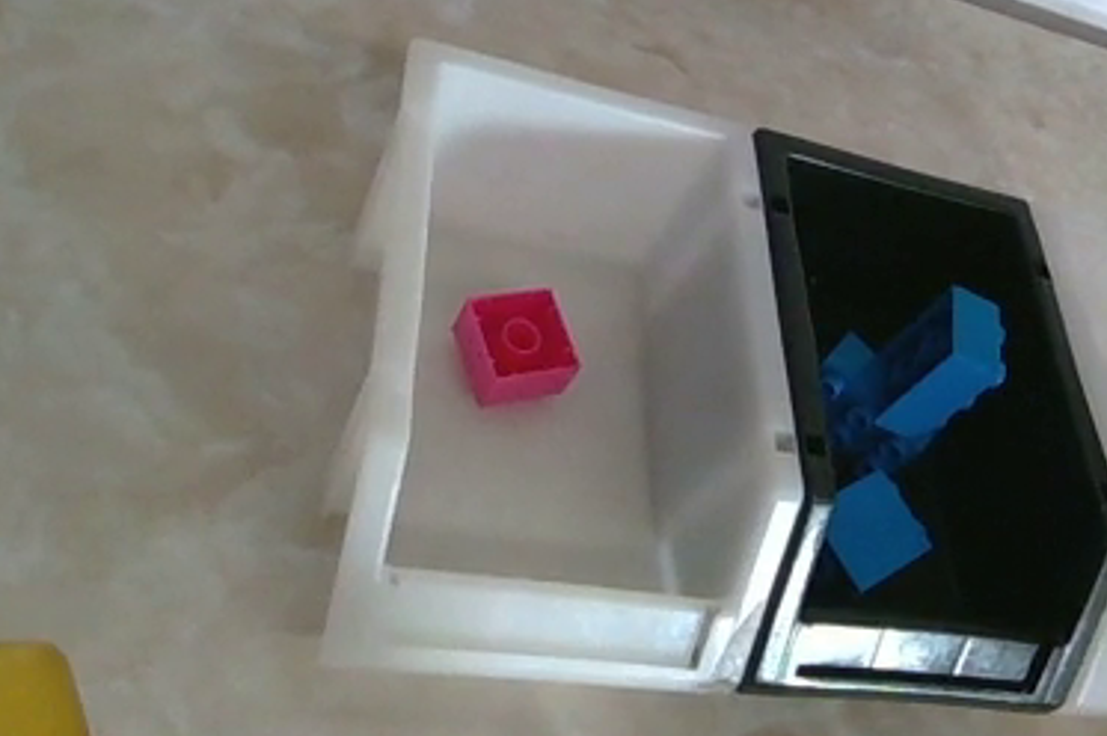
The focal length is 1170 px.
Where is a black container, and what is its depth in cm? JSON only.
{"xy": [1019, 603], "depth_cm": 39.9}
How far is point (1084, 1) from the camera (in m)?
0.714
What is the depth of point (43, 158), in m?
0.377
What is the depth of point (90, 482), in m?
0.327
